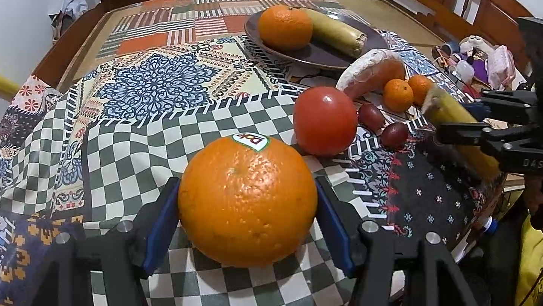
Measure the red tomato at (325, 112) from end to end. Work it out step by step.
Real span: about 4.7 cm
Opposite edges: (325, 87), (325, 156)
Apparent span = 156 - 87 = 69 px
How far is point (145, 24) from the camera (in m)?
0.838
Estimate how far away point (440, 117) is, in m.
0.143
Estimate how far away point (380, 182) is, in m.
0.146
